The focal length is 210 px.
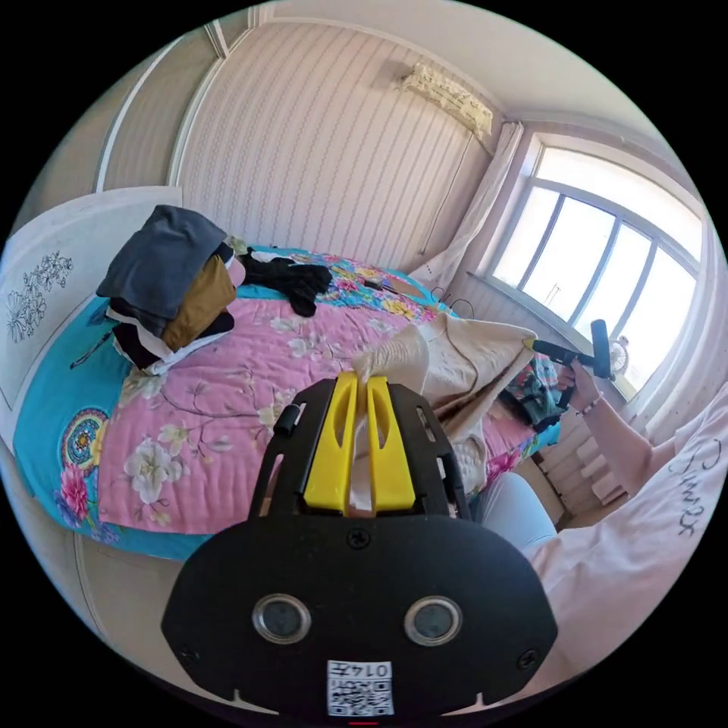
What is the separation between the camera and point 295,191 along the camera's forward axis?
157.9cm

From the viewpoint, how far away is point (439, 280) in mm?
2497

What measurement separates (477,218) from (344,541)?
292.6cm

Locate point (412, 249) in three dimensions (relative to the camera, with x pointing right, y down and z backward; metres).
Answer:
(0.574, -1.537, -2.384)

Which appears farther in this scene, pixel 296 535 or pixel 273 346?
pixel 273 346

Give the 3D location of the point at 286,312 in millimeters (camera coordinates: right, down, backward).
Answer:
(-378, -277, -936)

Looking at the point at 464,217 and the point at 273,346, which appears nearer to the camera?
the point at 273,346

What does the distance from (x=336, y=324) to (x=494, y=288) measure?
6.779ft

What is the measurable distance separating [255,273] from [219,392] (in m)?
0.90

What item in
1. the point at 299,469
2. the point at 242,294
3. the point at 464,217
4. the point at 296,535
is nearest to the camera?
the point at 296,535

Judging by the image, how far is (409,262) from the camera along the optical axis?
8.169 feet

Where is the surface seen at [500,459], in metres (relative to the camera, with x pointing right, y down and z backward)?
(0.517, 0.336, -0.691)

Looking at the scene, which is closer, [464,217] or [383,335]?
[383,335]

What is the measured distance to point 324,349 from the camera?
0.82 meters

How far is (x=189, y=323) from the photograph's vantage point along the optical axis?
41.7 centimetres

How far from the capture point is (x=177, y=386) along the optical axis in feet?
1.53

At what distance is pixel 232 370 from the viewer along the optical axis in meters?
0.58

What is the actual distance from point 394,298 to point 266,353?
3.813 feet

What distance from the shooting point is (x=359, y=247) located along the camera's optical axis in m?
2.21

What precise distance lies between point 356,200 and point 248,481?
2.51 m

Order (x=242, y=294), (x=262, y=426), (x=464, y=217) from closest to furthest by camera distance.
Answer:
(x=262, y=426) → (x=242, y=294) → (x=464, y=217)

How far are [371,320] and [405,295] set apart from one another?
799 mm

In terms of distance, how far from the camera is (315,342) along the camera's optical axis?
0.84 metres
